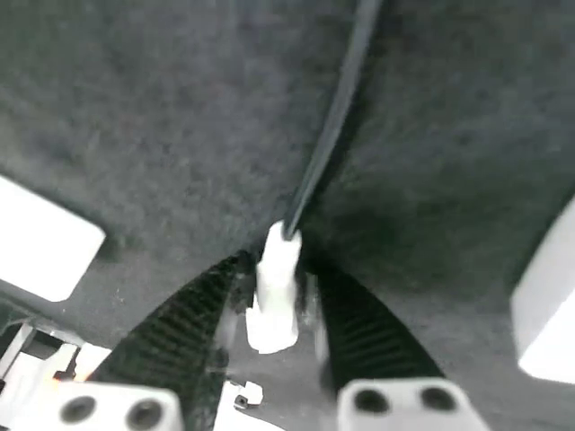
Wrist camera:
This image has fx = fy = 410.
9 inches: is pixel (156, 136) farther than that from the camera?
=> no
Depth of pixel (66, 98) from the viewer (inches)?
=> 3.8 inches
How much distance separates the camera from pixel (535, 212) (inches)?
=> 3.4 inches
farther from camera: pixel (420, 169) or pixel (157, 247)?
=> pixel (157, 247)
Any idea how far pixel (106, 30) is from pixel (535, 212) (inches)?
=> 3.7 inches
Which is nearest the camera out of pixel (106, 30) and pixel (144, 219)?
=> pixel (106, 30)
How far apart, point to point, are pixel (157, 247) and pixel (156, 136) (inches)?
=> 2.1 inches
